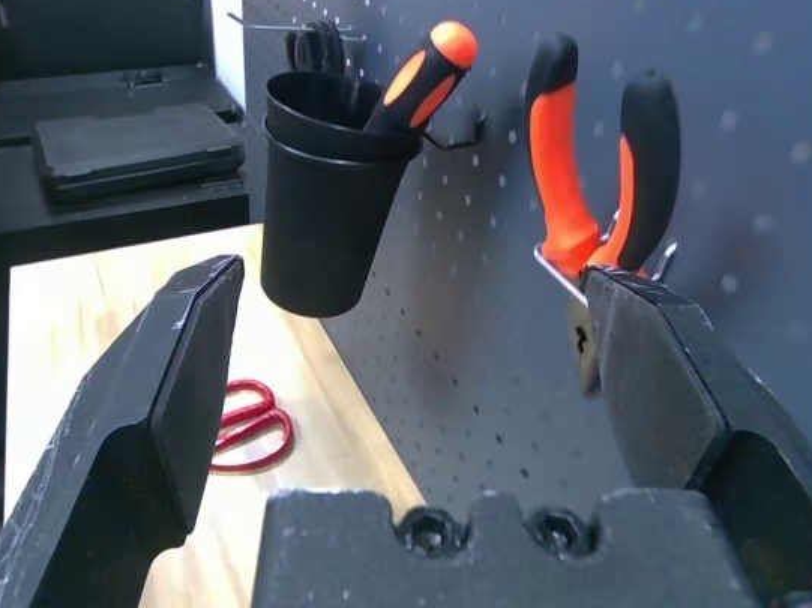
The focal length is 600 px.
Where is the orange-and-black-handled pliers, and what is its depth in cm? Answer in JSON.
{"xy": [443, 59], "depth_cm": 25.0}
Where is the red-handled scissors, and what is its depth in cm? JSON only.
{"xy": [260, 416], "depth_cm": 51.2}
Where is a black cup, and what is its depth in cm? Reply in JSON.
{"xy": [326, 206], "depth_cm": 29.1}
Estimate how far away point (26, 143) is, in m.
1.141
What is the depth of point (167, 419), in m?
0.083
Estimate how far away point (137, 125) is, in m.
1.087
